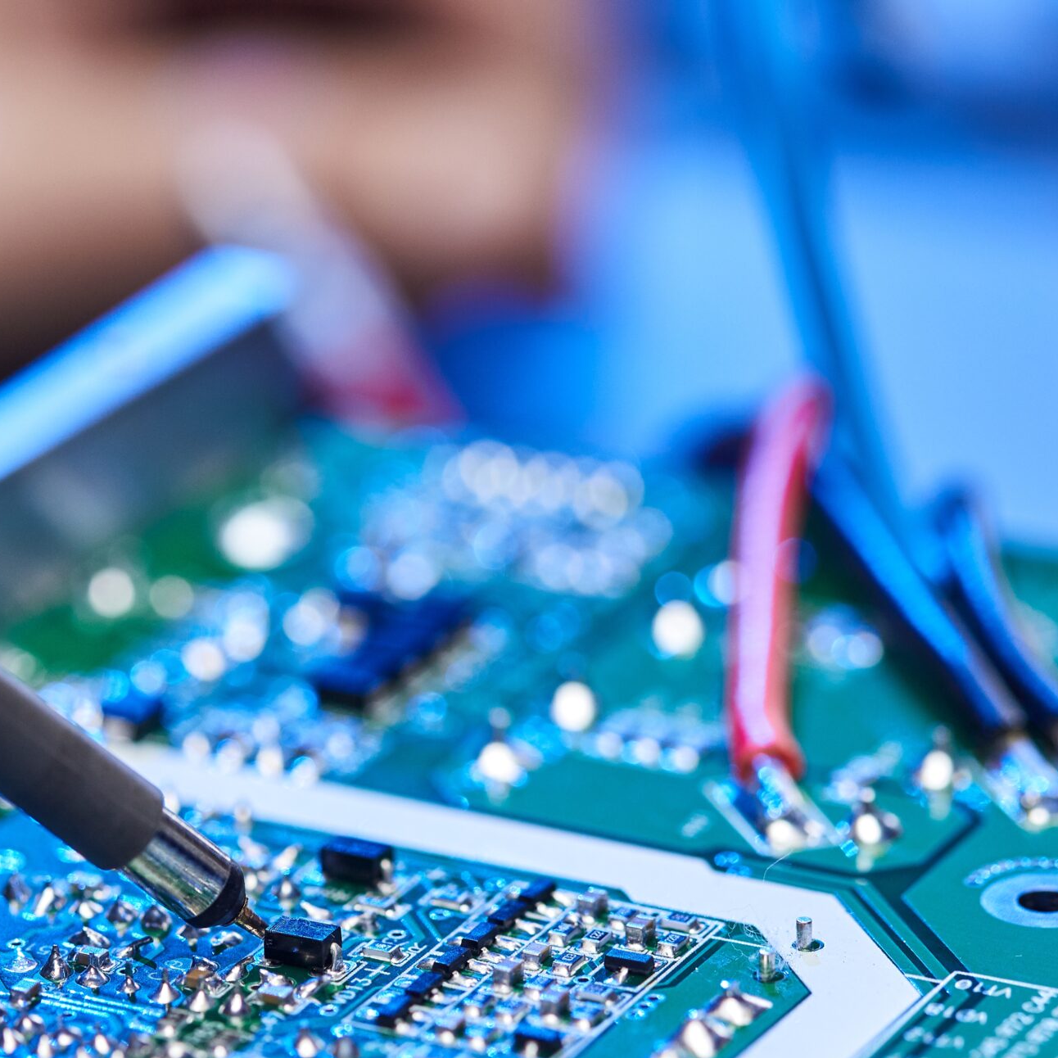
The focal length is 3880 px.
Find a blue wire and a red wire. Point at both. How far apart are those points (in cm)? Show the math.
Blue wire: at (915, 600), depth ≈ 21.3 cm
Red wire: at (769, 572), depth ≈ 21.5 cm
Difference across the image ≈ 0.8 cm
Depth difference = 21.5 - 21.3 = 0.2 cm
Straight-line distance = √(difference across the image² + depth difference²) = √(0.8² + 0.2²) = 0.8 cm
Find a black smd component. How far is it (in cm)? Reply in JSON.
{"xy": [387, 646], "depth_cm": 21.3}
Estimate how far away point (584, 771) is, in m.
0.20
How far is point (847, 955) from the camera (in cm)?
17.8
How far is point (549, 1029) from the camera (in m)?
0.17
